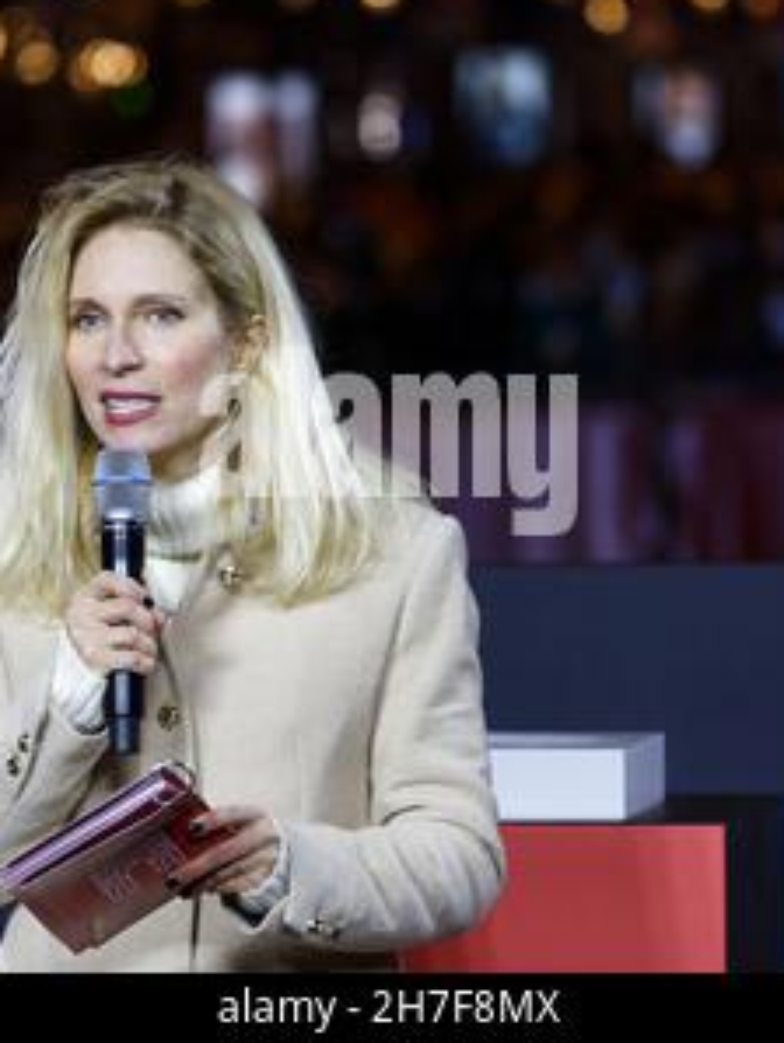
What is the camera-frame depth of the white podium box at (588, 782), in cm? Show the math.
Edge pixels: (490, 774), (666, 774)
Real size parallel to the image plane ≈ 26.2 cm
Size in the image = 666 - 490 = 176 px
Focal length ≈ 8200 px
Depth = focal length * real size / size in the image = 8200 * 26.2 / 176 = 1220.7 cm
